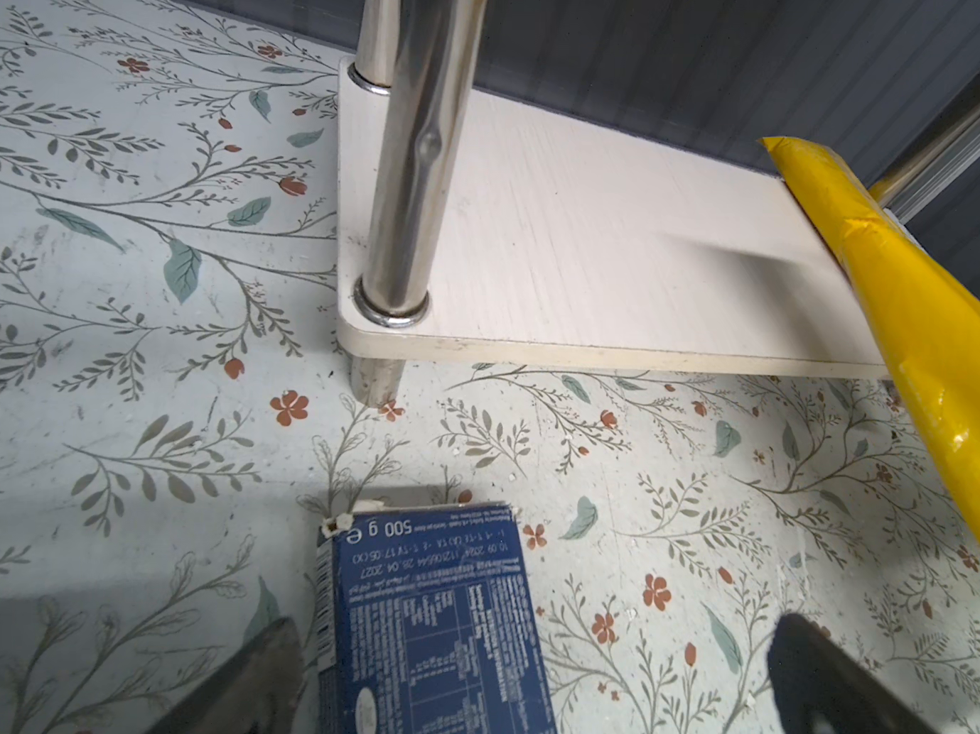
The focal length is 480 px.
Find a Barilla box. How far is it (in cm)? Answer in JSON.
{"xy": [438, 710], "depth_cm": 15.3}
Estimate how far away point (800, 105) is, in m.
0.606
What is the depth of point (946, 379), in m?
0.216
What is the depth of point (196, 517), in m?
0.185
